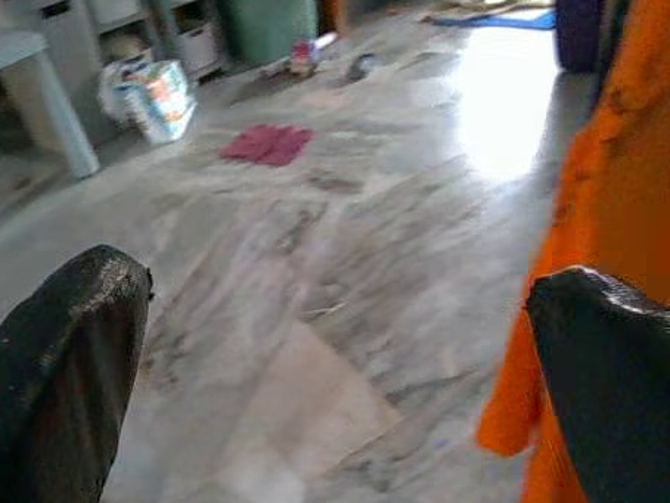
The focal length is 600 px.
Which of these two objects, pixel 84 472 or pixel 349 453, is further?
pixel 349 453

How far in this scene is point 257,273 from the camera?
1.352 m

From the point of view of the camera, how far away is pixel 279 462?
95.5cm

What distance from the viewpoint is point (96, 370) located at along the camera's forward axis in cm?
7.6

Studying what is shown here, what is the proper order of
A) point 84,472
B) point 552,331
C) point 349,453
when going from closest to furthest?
point 84,472 < point 552,331 < point 349,453

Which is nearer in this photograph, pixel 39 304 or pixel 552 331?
pixel 39 304

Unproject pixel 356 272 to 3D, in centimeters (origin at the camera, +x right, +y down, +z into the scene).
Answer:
(4.3, 4.6, 131.8)

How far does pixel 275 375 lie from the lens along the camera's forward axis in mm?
1104

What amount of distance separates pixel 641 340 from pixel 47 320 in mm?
73

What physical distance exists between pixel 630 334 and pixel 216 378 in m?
1.088

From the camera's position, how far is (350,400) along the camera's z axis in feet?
3.423

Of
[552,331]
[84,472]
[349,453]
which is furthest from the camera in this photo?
[349,453]

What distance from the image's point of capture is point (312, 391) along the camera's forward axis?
3.494 ft

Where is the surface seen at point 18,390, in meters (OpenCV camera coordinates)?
(-0.034, 0.015, 0.061)

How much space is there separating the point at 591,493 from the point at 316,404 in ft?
3.222

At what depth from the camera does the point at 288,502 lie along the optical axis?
0.901 m

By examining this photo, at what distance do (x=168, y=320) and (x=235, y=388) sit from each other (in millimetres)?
258

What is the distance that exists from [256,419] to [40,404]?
1010 mm

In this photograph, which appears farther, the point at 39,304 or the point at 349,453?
the point at 349,453

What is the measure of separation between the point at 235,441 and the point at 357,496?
0.751ft

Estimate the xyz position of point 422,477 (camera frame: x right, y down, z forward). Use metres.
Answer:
(0.132, 0.345, 0.918)

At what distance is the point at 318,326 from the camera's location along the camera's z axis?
47.02 inches

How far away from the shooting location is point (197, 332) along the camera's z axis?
1213 mm
